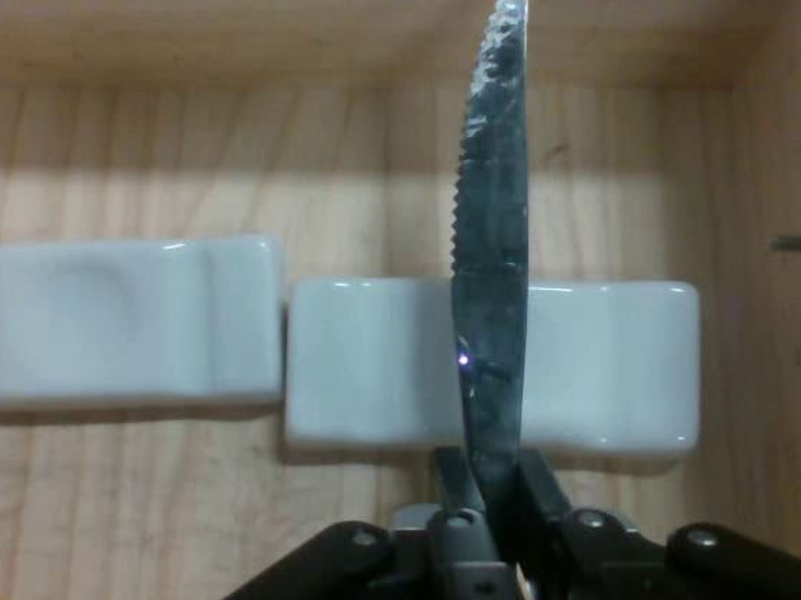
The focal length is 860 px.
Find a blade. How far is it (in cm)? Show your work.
Pixel: (491, 199)
Opposite edges: (454, 260), (527, 260)
Span in pixels = 527 − 454 = 73 px
True span ≈ 1.5 cm
Distance from the camera = focal length × true span / span in pixels = 860 × 1.5 / 73 = 17.7 cm
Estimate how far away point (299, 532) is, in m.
0.23
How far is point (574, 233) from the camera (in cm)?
24.1
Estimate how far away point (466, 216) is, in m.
0.17
